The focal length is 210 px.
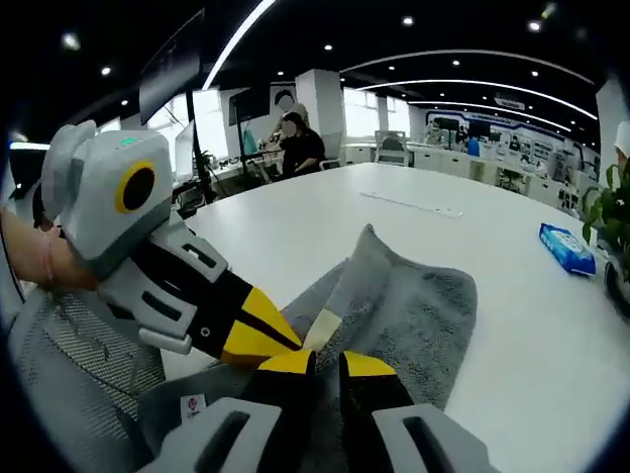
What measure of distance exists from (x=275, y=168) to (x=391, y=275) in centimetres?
226.4

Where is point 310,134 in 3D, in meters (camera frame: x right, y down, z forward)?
(-0.055, -1.081, 2.084)

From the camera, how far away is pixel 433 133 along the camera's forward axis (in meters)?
4.552

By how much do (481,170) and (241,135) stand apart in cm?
308.7

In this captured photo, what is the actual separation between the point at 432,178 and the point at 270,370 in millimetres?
940

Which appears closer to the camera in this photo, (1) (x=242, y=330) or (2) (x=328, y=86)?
(1) (x=242, y=330)

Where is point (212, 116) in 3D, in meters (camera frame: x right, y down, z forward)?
(-1.998, -2.354, 3.327)

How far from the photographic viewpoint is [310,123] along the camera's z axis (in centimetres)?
387.2

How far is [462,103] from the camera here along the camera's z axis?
4.390m

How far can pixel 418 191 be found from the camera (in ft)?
1.998

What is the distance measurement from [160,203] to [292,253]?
25.0cm

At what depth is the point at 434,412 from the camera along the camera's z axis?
39 millimetres

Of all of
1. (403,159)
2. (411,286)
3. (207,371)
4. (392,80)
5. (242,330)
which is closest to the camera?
(242,330)

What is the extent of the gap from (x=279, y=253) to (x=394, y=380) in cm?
29.6

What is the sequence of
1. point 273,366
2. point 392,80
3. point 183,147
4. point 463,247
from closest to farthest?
point 273,366
point 463,247
point 183,147
point 392,80

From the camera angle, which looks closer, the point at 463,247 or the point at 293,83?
the point at 463,247

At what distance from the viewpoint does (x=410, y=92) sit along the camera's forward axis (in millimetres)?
4889

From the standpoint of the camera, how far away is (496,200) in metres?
0.520

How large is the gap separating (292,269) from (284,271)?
12 millimetres

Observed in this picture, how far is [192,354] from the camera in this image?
0.563ft

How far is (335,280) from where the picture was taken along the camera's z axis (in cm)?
25.6

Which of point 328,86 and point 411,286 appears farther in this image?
point 328,86

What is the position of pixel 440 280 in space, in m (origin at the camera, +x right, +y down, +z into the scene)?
(0.139, 0.047, 0.202)
